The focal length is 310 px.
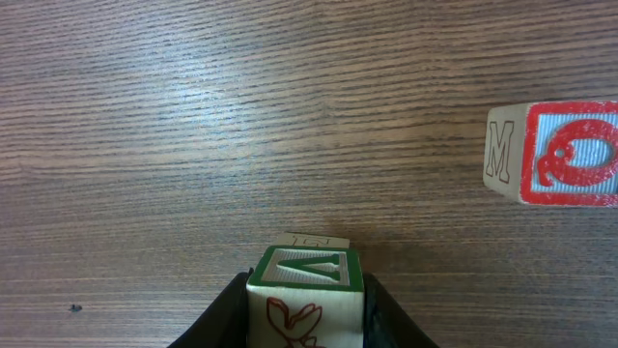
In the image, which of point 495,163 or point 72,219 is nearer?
point 495,163

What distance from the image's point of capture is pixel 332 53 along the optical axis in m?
0.125

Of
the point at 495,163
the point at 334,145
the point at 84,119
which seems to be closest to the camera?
the point at 495,163

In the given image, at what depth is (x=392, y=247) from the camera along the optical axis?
0.132m

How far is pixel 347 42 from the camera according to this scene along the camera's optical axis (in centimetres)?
12.3

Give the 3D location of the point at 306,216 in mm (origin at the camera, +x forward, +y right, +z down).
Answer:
(137, 0, 19)

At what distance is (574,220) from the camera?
0.382ft

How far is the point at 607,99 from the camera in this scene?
0.109 m

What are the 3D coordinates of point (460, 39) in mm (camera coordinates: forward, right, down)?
(115, 57, -50)

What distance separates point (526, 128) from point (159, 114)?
0.468 feet

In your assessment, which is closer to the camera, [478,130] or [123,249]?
[478,130]

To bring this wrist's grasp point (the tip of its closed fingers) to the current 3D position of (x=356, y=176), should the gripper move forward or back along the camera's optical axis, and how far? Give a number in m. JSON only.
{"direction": "forward", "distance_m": 0.036}

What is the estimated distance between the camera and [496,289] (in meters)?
0.126

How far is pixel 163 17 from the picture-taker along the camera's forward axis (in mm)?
137

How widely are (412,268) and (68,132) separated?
0.177 m

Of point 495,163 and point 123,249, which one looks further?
point 123,249

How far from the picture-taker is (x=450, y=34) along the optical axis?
0.116 m

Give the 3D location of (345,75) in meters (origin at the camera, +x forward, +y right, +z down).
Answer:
(0.125, 0.016, -0.039)

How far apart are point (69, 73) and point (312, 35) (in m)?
0.121

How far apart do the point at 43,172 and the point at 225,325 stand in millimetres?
159

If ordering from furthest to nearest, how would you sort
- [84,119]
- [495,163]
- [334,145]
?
[84,119] → [334,145] → [495,163]

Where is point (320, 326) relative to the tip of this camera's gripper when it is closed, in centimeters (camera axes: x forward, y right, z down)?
(-1.8, 0.4, 0.3)

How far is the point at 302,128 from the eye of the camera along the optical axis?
0.132 metres

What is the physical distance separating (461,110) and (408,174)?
3.1cm

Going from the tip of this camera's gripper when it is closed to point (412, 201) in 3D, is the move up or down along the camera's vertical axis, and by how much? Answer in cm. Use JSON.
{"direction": "up", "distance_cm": 2.3}

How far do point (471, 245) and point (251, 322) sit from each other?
0.306 feet

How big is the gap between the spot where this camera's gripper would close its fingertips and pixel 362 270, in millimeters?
48
